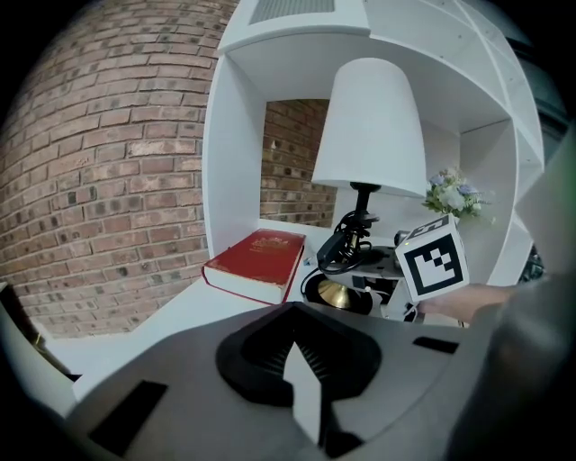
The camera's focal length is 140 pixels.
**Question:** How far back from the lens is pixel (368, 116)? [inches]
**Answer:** 3.8 inches.

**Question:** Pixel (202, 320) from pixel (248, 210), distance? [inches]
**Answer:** 12.2 inches.

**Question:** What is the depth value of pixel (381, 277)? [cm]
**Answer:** 14.1 centimetres.

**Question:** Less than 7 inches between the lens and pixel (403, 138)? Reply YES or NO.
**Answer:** YES.

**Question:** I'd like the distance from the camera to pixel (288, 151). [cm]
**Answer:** 58.1 centimetres.

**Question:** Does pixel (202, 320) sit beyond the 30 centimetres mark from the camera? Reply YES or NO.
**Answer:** NO.

